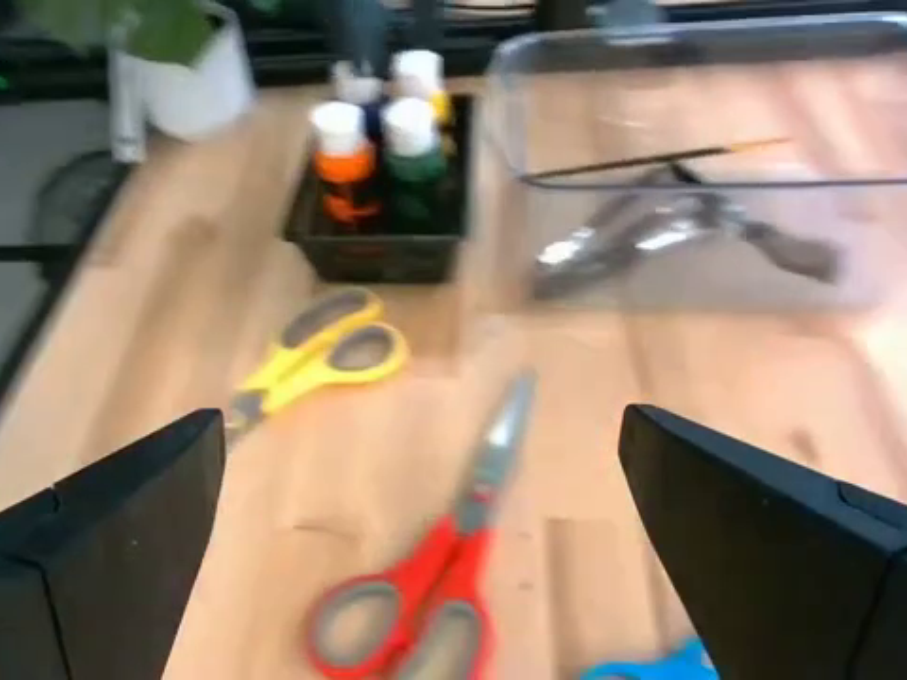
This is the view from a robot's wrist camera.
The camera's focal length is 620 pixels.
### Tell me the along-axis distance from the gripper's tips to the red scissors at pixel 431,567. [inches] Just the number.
5.0

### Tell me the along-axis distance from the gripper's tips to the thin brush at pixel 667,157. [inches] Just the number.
13.8

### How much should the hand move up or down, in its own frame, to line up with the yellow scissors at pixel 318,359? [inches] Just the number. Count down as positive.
3.3

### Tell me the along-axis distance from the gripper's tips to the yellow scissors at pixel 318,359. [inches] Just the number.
9.2

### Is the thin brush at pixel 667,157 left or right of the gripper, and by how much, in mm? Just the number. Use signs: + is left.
-190

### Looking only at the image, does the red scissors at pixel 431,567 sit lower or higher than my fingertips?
lower

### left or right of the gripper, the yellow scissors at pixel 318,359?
left

